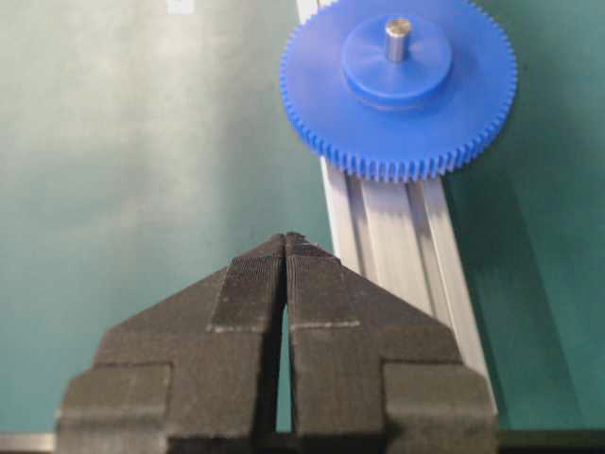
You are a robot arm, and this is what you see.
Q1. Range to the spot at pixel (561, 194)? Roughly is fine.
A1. Somewhere near 13 in.

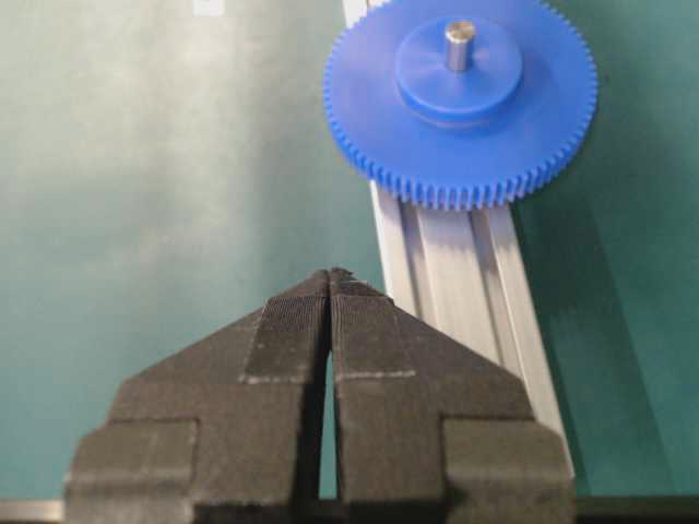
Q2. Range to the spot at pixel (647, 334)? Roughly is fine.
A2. Somewhere near 12 in.

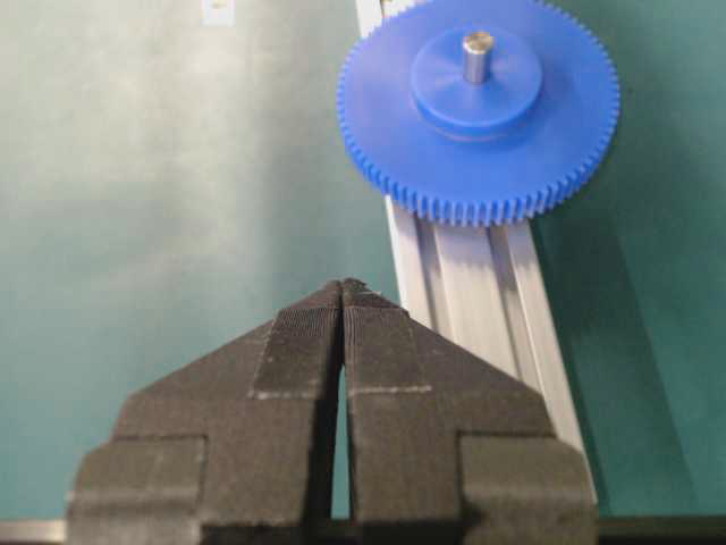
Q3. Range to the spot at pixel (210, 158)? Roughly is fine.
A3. Somewhere near 14 in.

